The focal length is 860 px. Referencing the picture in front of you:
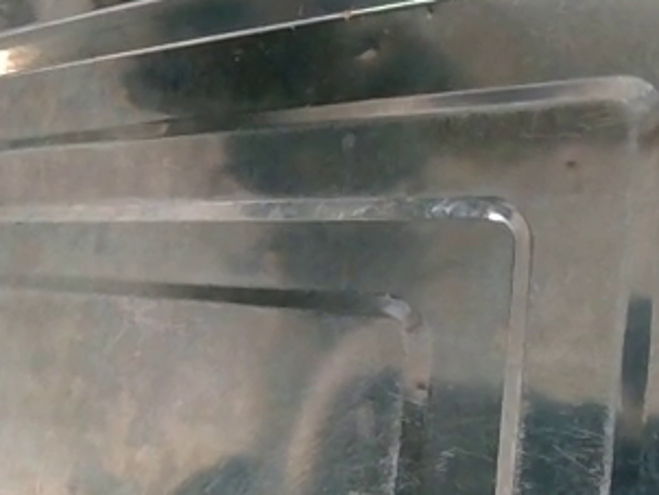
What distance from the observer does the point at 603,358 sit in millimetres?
160

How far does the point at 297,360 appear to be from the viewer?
0.199 metres

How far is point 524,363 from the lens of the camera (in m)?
0.168

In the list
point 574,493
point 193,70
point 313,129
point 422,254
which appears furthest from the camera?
point 193,70

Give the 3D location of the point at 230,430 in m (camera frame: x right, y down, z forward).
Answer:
(-0.025, 0.045, 0.208)

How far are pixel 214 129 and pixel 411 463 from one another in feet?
0.326

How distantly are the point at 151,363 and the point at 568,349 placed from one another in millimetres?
112

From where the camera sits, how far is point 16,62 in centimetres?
27.4

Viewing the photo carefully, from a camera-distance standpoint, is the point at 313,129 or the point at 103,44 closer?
the point at 313,129

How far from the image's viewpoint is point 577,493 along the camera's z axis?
159mm

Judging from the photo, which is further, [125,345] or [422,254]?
[125,345]

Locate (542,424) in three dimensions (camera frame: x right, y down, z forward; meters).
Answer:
(0.041, 0.034, 0.165)

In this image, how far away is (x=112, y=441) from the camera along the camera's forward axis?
0.231 metres

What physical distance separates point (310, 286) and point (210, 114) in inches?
2.24

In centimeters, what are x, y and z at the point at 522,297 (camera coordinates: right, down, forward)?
(3.8, 1.0, 17.0)

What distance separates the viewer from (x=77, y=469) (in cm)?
23.7

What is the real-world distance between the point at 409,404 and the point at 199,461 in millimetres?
62

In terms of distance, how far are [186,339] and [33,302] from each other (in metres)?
0.067

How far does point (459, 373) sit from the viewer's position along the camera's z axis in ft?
0.577

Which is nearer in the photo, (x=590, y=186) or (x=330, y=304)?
(x=590, y=186)

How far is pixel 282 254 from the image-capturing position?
0.673 ft

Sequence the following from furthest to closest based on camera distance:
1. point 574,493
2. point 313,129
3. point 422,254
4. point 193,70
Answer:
point 193,70 → point 313,129 → point 422,254 → point 574,493

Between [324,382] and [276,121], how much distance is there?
65mm
